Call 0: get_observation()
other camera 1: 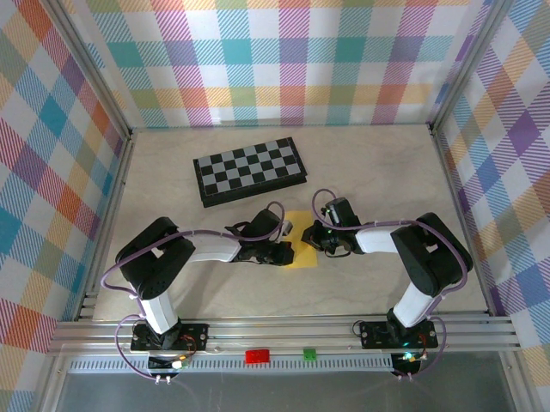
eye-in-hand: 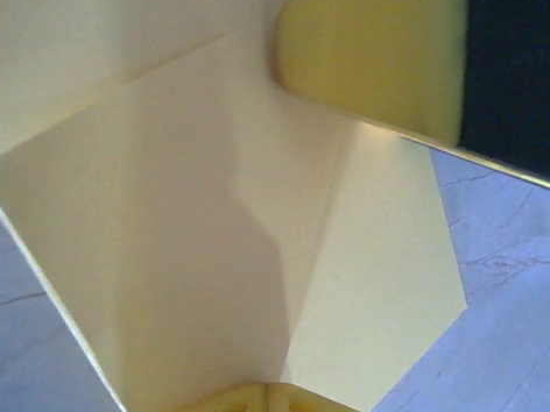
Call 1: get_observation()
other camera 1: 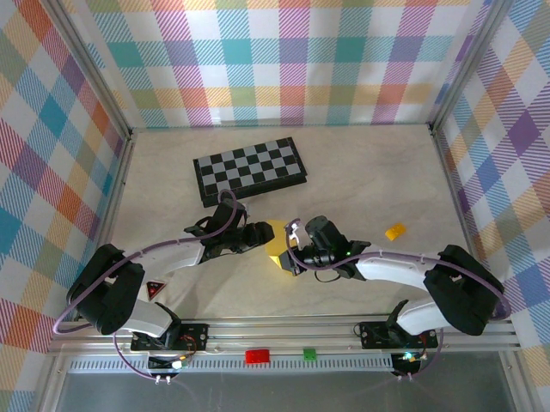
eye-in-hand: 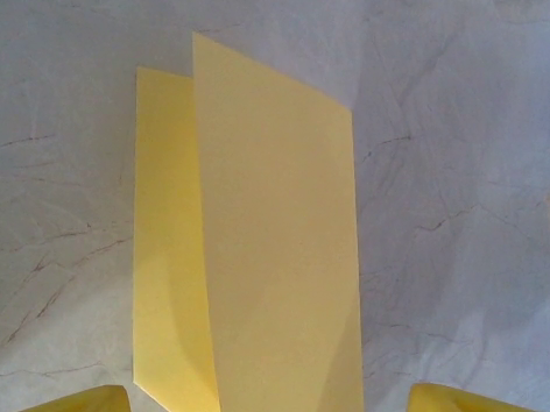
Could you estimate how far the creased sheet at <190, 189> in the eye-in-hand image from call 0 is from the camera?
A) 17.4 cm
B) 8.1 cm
B)
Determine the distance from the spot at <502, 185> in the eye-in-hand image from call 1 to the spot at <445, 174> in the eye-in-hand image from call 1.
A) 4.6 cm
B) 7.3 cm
B)
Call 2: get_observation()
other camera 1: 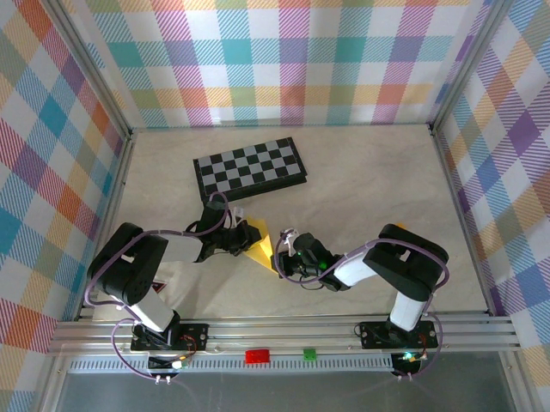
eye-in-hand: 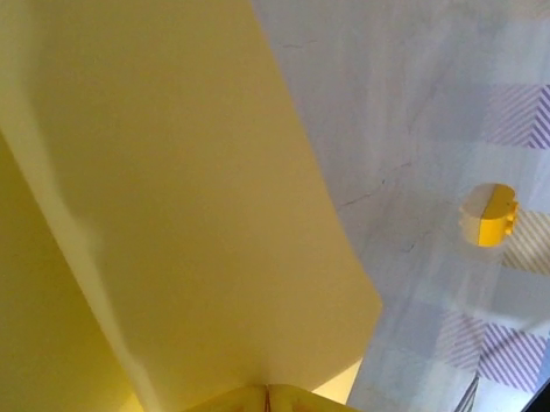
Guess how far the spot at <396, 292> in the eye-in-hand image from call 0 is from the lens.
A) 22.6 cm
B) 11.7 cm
B)
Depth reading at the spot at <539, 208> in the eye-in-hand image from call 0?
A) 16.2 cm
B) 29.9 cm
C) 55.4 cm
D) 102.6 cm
A)
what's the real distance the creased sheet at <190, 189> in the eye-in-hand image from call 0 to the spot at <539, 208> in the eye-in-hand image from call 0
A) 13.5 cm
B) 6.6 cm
A)
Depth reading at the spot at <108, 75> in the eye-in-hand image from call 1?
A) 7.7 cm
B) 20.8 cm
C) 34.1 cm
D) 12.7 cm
D)
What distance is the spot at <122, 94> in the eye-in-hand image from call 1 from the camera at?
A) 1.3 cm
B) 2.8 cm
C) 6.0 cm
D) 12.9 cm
D)
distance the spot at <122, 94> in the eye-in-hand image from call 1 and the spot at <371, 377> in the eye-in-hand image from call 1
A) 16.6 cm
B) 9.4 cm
A)
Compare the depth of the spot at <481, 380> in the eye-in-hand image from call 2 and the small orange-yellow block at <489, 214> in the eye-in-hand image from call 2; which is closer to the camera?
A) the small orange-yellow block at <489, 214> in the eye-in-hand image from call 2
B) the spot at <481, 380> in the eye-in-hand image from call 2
A)
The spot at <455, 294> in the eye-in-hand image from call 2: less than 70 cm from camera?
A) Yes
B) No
A)
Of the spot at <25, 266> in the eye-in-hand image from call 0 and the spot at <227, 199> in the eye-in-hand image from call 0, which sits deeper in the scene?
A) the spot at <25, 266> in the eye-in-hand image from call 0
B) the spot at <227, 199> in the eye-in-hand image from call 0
B)
